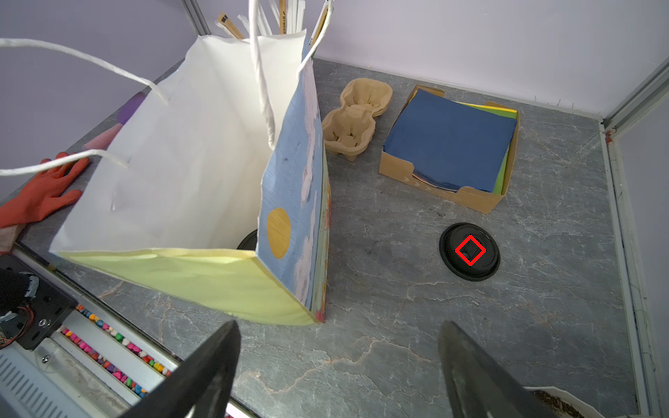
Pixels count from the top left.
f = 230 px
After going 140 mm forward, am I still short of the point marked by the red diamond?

yep

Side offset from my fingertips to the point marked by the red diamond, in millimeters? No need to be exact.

210 mm right

